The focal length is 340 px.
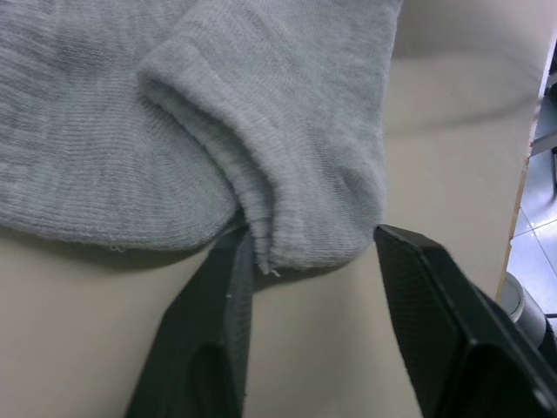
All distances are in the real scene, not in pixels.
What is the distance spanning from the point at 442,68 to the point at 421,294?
0.486 feet

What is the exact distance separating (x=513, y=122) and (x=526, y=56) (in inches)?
2.86

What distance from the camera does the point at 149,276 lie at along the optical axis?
0.288 feet

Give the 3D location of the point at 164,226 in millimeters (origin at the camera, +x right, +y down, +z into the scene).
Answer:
(-28, 5, 85)

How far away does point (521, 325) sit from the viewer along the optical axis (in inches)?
12.01

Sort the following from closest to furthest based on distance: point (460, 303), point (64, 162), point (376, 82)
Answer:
point (460, 303) < point (64, 162) < point (376, 82)

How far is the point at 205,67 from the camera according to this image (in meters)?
0.095

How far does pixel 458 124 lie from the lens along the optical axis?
160 mm

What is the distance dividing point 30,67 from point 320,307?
102 millimetres

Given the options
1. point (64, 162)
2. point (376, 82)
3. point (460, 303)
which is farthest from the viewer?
point (376, 82)

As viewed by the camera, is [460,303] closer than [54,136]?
Yes

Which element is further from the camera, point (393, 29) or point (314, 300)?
point (393, 29)

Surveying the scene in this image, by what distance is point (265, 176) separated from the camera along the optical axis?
0.307 feet

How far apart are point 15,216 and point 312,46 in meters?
0.109

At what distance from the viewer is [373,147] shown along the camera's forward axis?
0.396ft

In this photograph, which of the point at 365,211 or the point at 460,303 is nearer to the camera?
the point at 460,303

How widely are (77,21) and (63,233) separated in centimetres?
6.2

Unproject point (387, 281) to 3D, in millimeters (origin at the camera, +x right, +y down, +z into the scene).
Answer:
(28, 18, 84)

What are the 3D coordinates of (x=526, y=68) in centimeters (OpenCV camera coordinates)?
(15.8, -8.8, 21.2)

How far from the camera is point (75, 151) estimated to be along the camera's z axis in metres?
0.086

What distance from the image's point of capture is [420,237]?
0.276 feet

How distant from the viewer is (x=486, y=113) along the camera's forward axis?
174 mm
